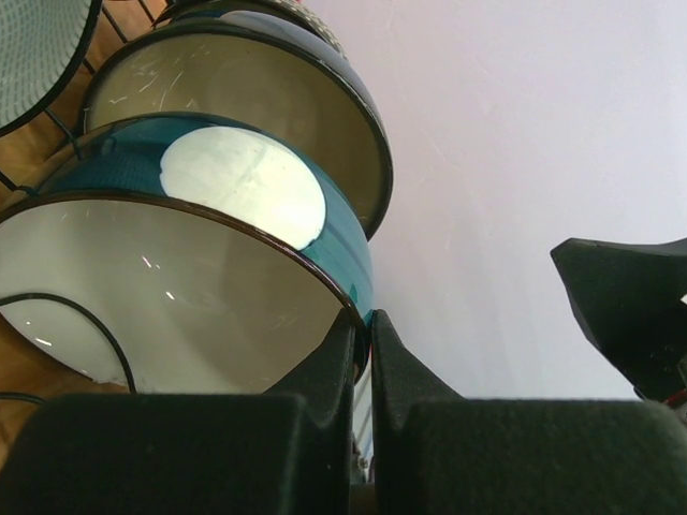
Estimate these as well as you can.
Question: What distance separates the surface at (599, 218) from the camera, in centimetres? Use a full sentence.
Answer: Along the camera's viewing axis, the surface at (599, 218) is 55.8 centimetres out.

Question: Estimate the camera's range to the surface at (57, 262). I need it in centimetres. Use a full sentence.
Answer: The range from the camera to the surface at (57, 262) is 15.8 centimetres.

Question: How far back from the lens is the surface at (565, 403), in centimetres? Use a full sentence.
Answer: The estimated depth of the surface at (565, 403) from the camera is 3.3 centimetres.

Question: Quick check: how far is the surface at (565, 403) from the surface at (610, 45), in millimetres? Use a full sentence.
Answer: In the real scene, the surface at (565, 403) and the surface at (610, 45) are separated by 627 millimetres, point to point.

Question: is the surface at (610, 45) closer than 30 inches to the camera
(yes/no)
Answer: Yes

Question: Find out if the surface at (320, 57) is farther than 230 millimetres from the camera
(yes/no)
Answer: No

